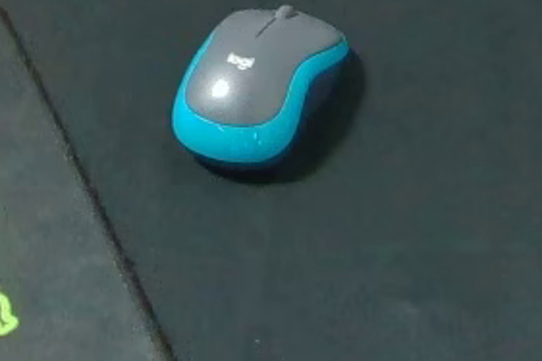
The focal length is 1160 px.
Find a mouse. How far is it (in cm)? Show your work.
Position in the image: (265, 68)
Edge pixels: (197, 50), (308, 117)
Apparent span = √((308 - 197)² + (117 - 50)²) = 130 px
Physical span ≈ 5.7 cm
Distance from the camera = focal length · physical span / apparent span = 1160 · 5.7 / 130 = 50.9 cm
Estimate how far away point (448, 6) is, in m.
0.578
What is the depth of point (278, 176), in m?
0.505
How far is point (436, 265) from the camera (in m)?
0.470
